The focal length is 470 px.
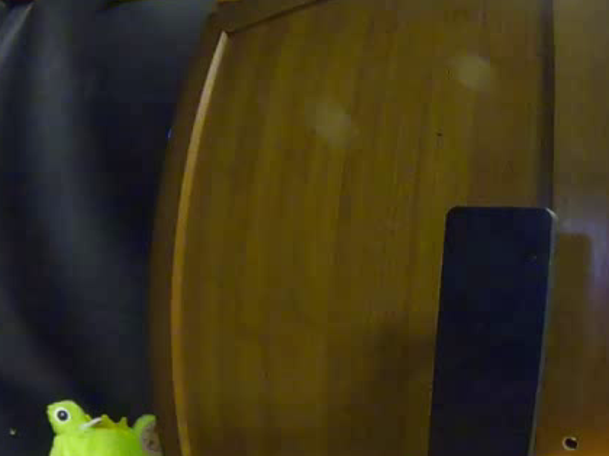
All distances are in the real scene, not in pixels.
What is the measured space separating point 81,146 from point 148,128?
0.138 m

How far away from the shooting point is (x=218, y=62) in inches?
11.83

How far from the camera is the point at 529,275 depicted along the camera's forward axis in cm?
10.1

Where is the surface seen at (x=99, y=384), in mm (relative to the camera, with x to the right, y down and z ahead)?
(-404, 303, 762)

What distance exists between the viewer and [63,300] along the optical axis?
76.9 cm

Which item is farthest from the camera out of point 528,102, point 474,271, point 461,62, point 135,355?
point 135,355

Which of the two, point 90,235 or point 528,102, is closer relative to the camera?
point 528,102

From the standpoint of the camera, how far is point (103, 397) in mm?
761

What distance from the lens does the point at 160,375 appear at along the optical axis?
0.948 ft

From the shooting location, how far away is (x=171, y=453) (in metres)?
0.283

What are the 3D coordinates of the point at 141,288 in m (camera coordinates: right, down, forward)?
(-0.295, 0.112, 0.785)

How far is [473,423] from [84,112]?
89.0 cm

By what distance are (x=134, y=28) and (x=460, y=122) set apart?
86.7 centimetres

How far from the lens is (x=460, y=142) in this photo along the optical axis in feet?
0.539

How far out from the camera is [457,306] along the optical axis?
11.2 centimetres

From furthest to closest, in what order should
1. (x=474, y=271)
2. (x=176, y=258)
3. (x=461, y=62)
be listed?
1. (x=176, y=258)
2. (x=461, y=62)
3. (x=474, y=271)

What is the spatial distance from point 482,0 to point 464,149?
81mm

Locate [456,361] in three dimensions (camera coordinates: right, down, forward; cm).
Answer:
(3.8, 3.9, 11.0)

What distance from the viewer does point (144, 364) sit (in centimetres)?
77.5

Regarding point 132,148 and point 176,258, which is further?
point 132,148

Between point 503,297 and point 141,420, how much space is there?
46.2 cm

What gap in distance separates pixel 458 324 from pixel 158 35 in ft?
2.953

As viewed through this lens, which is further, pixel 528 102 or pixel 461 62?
pixel 461 62
